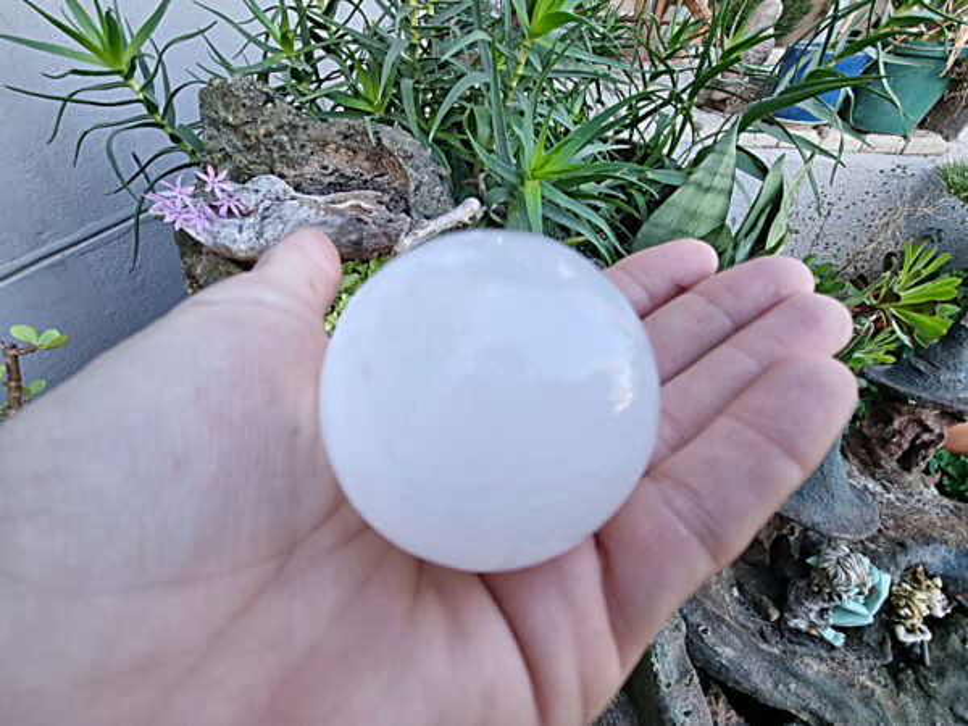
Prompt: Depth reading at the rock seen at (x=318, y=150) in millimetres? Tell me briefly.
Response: Depth: 607 mm.

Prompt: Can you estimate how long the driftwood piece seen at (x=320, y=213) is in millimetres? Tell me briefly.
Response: Roughly 257 mm.

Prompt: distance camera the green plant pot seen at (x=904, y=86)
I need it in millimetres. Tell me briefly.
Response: The depth is 1118 mm.

